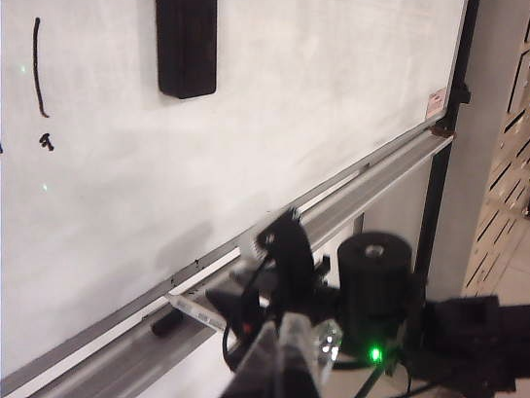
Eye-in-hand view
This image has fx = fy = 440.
1. In the left-right direction, how far is the marker at pixel 194,314 from the fingers?
132 mm left
2. What is the fingertip distance to the black eraser at pixel 186,24?
About 356 mm
